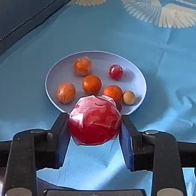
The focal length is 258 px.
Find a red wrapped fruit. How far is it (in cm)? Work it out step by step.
Position in the image: (95, 120)
Opposite edges: (93, 145), (96, 96)
Size in the image = √((96 − 93)² + (145 − 96)²) = 49 px
Real size ≈ 2.6 cm
Depth = focal length × real size / size in the image = 258 × 2.6 / 49 = 13.7 cm
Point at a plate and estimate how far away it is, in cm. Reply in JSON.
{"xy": [138, 82], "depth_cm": 51.2}
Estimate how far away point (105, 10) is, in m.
0.769
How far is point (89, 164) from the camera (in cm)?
38.3
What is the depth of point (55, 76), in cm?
51.3
